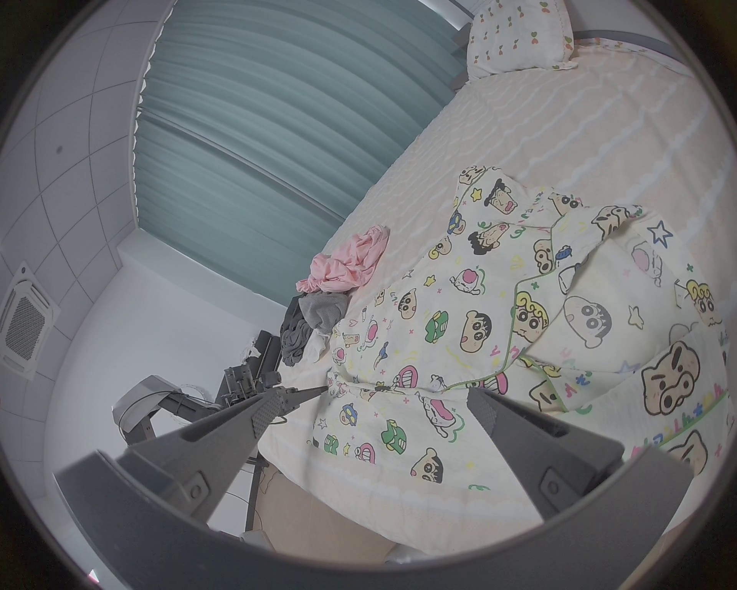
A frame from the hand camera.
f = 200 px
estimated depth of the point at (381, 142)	1.20 m.
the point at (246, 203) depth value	1.55 m.
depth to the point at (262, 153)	1.25 m.
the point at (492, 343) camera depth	0.19 m.
